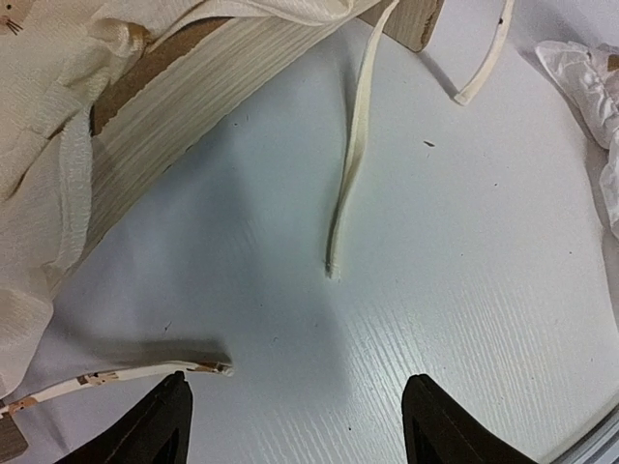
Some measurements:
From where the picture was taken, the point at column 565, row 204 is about 19.9 centimetres away.
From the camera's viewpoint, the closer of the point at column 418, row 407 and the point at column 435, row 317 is the point at column 418, row 407.
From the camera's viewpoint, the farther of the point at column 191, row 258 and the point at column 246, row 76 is the point at column 191, row 258.
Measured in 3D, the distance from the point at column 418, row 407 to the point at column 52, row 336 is 25.7 centimetres.
